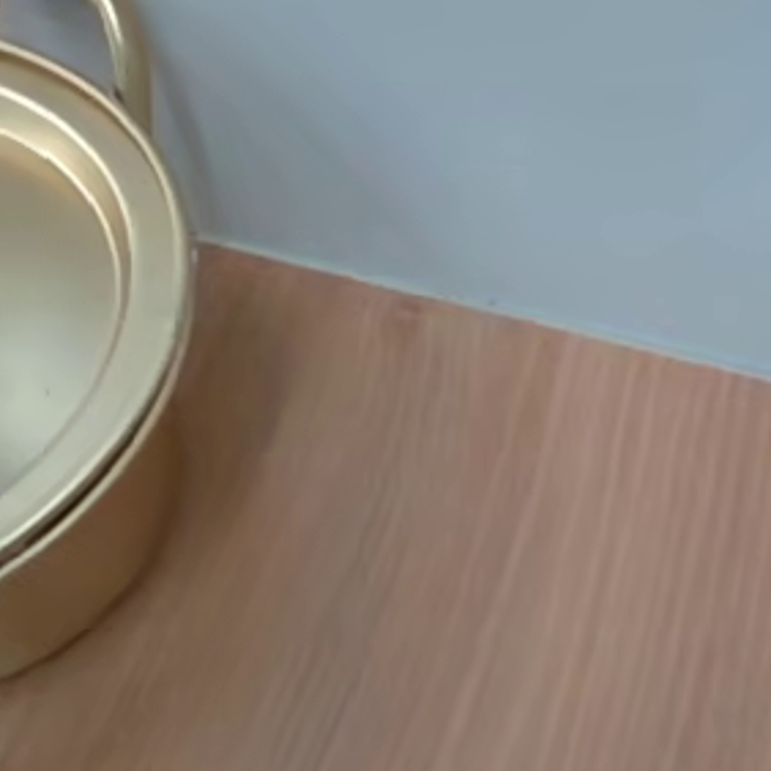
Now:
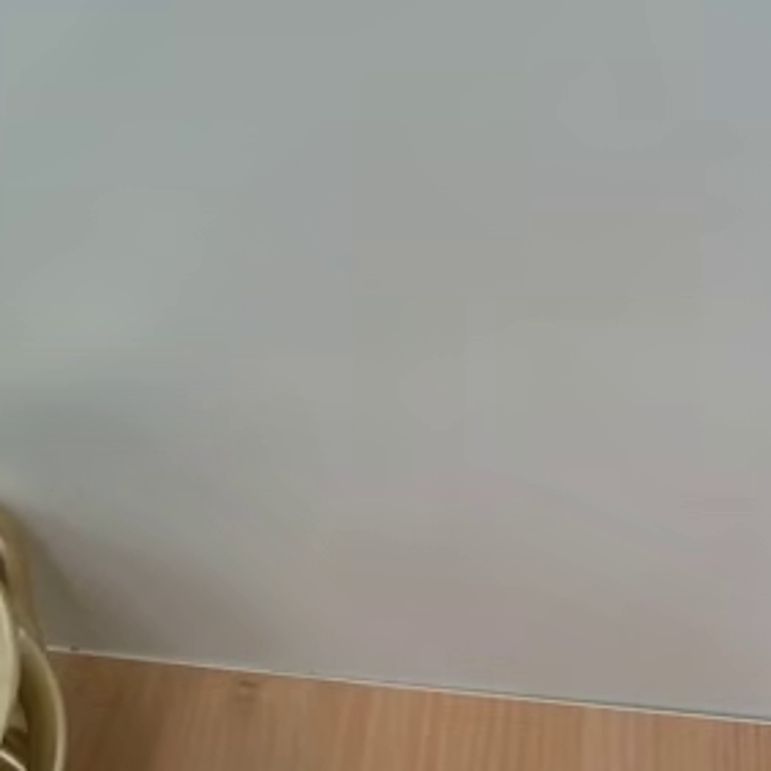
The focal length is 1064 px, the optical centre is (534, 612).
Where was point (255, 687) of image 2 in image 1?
[418, 313]
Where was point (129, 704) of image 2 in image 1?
[258, 310]
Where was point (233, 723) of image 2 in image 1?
[386, 352]
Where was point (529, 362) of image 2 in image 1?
out of view
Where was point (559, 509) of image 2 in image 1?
out of view
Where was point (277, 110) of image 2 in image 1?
out of view
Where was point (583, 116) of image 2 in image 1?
out of view
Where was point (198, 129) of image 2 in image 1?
out of view
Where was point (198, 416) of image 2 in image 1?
out of view
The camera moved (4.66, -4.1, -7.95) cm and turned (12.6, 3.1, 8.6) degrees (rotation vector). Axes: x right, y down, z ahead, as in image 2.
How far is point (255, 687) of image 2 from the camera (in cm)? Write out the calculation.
Same point in image 1: (418, 313)
Lens distortion: small
With the camera's turn undone = (418, 313) rotated by (-12.6, -3.1, -8.6) degrees = (339, 576)
Parallax in y = 576 - 687 = -111 px
Pixels from centre = 576 - 612 = -36 px
Depth = (focal length * move down - pixels from centre * move ahead) / parallax = (1064 * (-4.1) - (-36) * (-7.95)) / (-111) = (-4362.4 - 286.2) / (-111) = -4648.6 / (-111) = 41.9 cm
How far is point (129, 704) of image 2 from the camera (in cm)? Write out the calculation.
Same point in image 1: (258, 310)
Lens distortion: small
With the camera's turn undone = (258, 310) rotated by (-12.6, -3.1, -8.6) degrees = (181, 596)
Parallax in y = 596 - 704 = -108 px
Pixels from centre = 596 - 612 = -16 px
Depth = (focal length * move down - pixels from centre * move ahead) / parallax = (1064 * (-4.1) - (-16) * (-7.95)) / (-108) = (-4362.4 - 127.2) / (-108) = -4489.6 / (-108) = 41.6 cm
